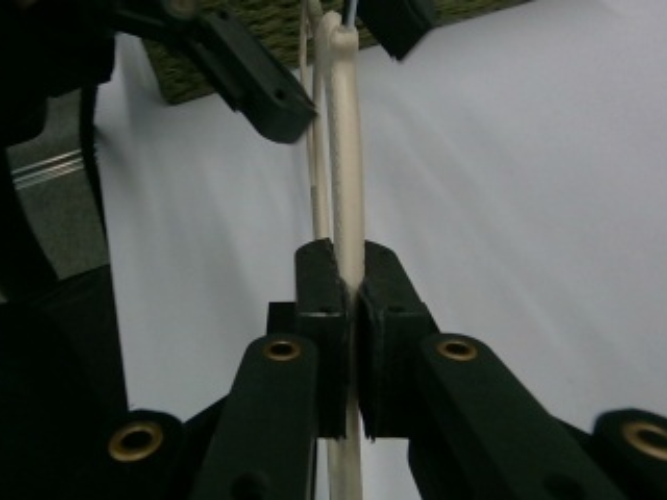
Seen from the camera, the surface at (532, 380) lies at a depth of 21 cm.
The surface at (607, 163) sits 29 cm from the camera.
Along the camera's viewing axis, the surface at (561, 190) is 28 cm out.
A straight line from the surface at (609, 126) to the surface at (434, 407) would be 31 cm long.
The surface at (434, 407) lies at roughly 7 cm from the camera.
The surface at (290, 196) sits 29 cm from the camera.
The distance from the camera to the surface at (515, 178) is 29 cm.
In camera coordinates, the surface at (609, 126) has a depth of 31 cm.
